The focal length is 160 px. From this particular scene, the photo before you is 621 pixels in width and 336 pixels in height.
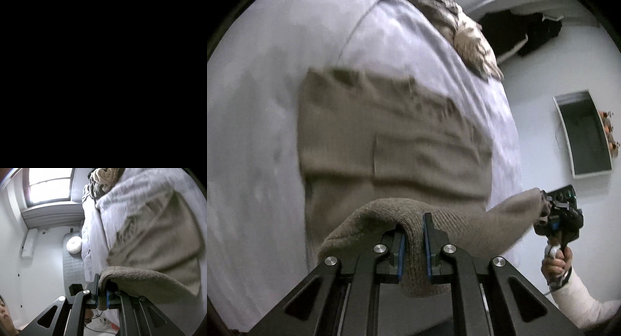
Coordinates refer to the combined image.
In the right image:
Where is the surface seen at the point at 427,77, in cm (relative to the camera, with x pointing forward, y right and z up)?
(37.0, 4.1, 26.4)

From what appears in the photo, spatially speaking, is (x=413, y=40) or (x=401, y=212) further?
(x=413, y=40)

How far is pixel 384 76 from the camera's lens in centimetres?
29.1

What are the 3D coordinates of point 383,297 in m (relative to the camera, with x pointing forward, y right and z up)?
(0.220, -0.053, -0.223)

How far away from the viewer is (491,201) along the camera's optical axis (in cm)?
49.4

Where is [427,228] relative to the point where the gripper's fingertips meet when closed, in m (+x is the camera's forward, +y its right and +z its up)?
(-0.032, 0.009, 0.000)

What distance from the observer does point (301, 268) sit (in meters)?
0.150

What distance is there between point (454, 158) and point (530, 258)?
1.173 meters

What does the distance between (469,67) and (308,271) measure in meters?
0.794

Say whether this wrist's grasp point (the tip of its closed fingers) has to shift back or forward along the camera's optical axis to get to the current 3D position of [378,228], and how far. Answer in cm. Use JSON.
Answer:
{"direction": "back", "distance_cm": 2.4}

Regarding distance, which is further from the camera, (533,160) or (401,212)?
(533,160)

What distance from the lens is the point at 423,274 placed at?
94 mm

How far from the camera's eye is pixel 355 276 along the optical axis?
0.184 feet

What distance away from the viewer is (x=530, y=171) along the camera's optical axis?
108.4 cm

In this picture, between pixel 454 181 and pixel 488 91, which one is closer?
pixel 454 181

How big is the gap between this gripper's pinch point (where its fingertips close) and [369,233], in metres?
0.040

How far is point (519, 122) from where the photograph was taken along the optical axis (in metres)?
1.173

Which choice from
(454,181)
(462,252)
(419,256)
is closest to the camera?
(462,252)

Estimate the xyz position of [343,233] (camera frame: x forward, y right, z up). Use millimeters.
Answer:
(109, -54, -46)

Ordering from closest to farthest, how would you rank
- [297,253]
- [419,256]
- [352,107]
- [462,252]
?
1. [462,252]
2. [419,256]
3. [297,253]
4. [352,107]

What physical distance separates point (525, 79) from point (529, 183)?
1023mm

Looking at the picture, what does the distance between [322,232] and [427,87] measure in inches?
15.32

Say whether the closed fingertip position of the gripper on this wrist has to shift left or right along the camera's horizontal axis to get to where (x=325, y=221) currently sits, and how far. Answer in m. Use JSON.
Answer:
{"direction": "left", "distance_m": 0.121}

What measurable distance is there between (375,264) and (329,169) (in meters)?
0.179

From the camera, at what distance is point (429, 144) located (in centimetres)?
34.1

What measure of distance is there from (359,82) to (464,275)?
1.027 ft

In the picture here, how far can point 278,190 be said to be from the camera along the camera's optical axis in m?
0.151
